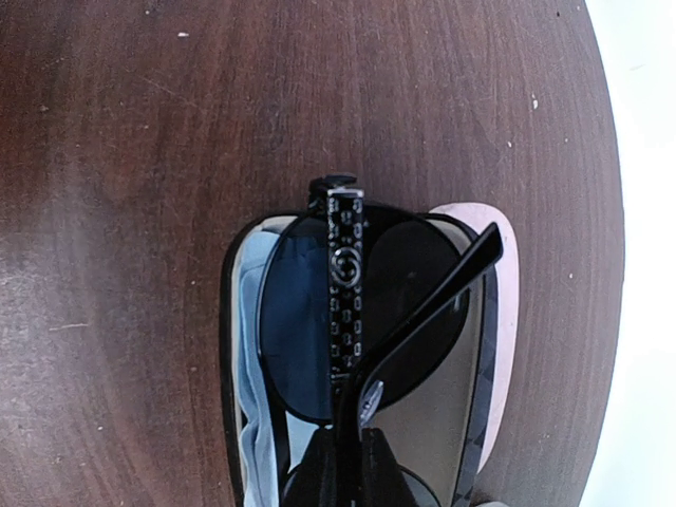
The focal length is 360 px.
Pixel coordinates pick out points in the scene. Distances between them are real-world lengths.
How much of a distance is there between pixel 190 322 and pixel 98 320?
0.039m

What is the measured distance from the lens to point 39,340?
0.343 ft

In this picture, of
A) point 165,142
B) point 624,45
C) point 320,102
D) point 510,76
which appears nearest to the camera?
point 165,142

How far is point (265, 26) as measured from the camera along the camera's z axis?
14.2 centimetres

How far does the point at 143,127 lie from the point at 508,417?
0.282m

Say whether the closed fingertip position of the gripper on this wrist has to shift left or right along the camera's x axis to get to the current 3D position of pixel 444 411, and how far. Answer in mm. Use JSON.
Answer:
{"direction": "right", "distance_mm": 30}

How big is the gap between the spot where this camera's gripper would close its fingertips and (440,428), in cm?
3.2

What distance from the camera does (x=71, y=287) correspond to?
0.365 feet

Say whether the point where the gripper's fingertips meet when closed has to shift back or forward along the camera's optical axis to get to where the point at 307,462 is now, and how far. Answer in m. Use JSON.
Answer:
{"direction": "back", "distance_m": 0.020}

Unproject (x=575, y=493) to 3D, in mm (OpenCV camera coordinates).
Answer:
(287, 300, 307)

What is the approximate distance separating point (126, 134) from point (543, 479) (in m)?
0.412

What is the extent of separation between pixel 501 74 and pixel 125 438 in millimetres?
300

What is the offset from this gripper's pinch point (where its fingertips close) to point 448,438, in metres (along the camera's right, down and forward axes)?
(0.033, 0.007, 0.011)

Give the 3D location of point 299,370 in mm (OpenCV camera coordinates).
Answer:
(-11, 31, 88)

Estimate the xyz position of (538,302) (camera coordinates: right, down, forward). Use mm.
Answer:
(140, 37, 230)

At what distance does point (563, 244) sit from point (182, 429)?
0.278m

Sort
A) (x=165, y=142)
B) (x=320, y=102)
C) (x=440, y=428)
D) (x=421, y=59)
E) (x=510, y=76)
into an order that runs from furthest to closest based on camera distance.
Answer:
(x=510, y=76), (x=421, y=59), (x=320, y=102), (x=165, y=142), (x=440, y=428)

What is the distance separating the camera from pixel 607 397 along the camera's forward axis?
12.32 inches

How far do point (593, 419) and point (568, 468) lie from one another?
0.197 feet

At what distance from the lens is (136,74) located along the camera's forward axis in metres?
0.119

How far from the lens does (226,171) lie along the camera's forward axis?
0.138 m

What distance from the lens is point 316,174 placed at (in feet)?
0.509

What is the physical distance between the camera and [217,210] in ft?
0.450

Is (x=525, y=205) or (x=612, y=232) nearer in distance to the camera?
(x=525, y=205)

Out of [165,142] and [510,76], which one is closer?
[165,142]

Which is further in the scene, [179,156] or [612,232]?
[612,232]

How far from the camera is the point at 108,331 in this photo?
0.118m
